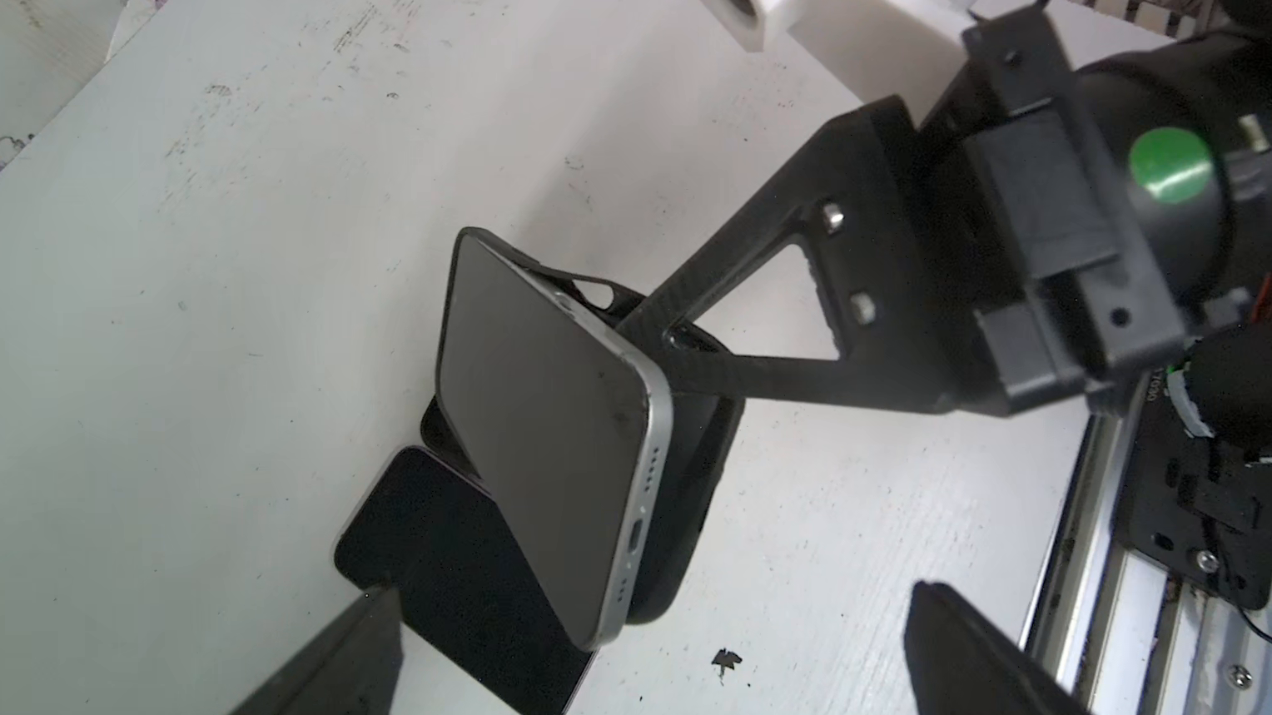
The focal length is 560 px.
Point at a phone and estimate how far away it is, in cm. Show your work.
Pixel: (429, 542)
Edge pixels: (368, 498), (586, 669)
Apparent span = √((586 − 368)² + (669 − 498)²) = 277 px
True span ≈ 14.5 cm
Depth = focal length × true span / apparent span = 560 × 14.5 / 277 = 29.3 cm
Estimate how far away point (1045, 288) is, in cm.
10.0
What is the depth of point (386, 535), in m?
0.304
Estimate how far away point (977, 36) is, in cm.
10.2
